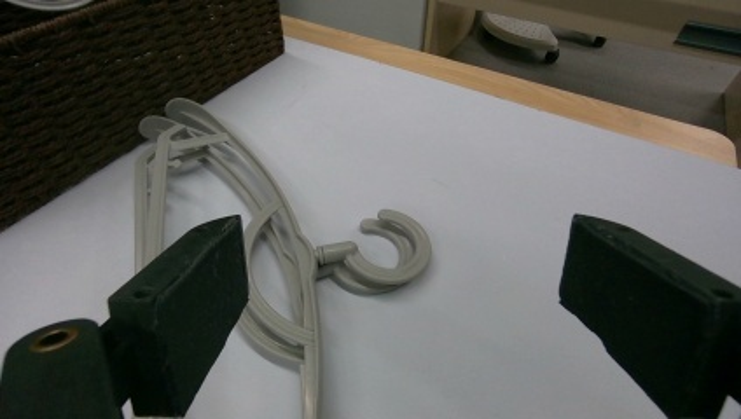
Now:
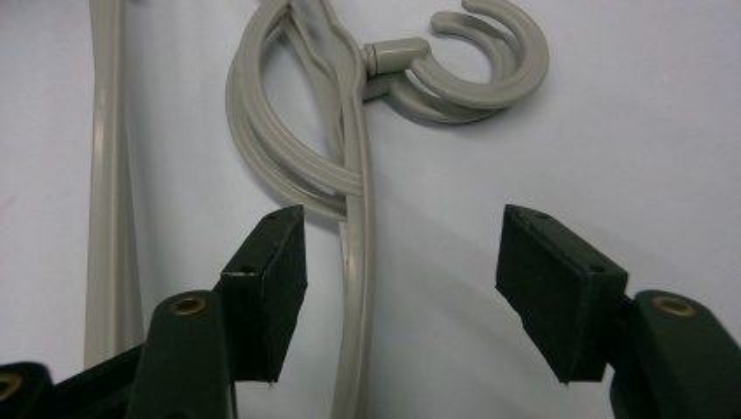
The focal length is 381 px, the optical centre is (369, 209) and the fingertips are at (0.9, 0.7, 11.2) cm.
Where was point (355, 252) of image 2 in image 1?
[309, 384]
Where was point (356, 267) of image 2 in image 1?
[310, 396]
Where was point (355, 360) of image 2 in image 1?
out of view
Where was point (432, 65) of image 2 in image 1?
[359, 258]
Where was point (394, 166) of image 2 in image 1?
[336, 324]
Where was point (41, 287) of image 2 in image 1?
out of view
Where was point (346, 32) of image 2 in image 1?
[305, 238]
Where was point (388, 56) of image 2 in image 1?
[331, 253]
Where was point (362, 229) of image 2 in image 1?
[314, 367]
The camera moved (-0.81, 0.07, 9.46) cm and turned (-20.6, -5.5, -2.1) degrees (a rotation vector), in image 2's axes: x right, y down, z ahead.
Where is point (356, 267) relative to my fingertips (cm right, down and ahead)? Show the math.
Match in image 1: (310, 396)
Lens distortion: small
With the camera's turn undone = (310, 396) rotated by (20.6, 5.5, 2.1) degrees = (348, 244)
Disparity in y = 244 - 267 = -23 px
Pixels from centre = 244 - 209 = 35 px
Depth = (focal length × move down - pixels from centre × move ahead) / disparity = (381 × 0.07 - 35 × 9.46) / (-23) = (26.67 - 331.1) / (-23) = -304.43 / (-23) = 13.2 cm
Right of the camera = (x - centre x) × depth / focal length = (356 - 369) × 13.2 / 381 = -0.5 cm
Down from the camera = (y - centre y) × depth / focal length = (267 - 209) × 13.2 / 381 = 2.0 cm
Offset = (right, down, depth) - fingertips = (-0.5, 2.0, 13.2) - (0.9, 0.7, 11.2) = (-1.4, 1.3, 2.0) cm
Is that point where the fingertips would close? no
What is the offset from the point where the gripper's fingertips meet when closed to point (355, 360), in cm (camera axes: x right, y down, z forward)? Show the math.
Match in image 1: out of view, so can't triangulate
Depth ≈ 11.9 cm
Right of the camera = (x - centre x) × depth / focal length = (355 - 369) × 11.9 / 381 = -0.4 cm
Down from the camera = (y - centre y) × depth / focal length = (360 - 209) × 11.9 / 381 = 4.7 cm
Offset = (right, down, depth) - fingertips = (-0.4, 4.7, 11.9) - (0.9, 0.7, 11.2) = (-1.3, 4.0, 0.7) cm
Is that point where the fingertips would close? no
